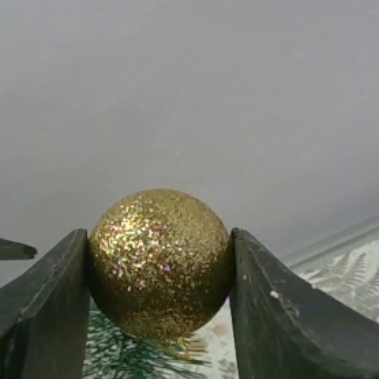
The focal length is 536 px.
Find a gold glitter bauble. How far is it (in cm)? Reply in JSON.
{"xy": [161, 263], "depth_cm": 12.2}
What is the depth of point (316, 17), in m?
0.644
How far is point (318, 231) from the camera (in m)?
0.820
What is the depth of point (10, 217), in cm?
72.5
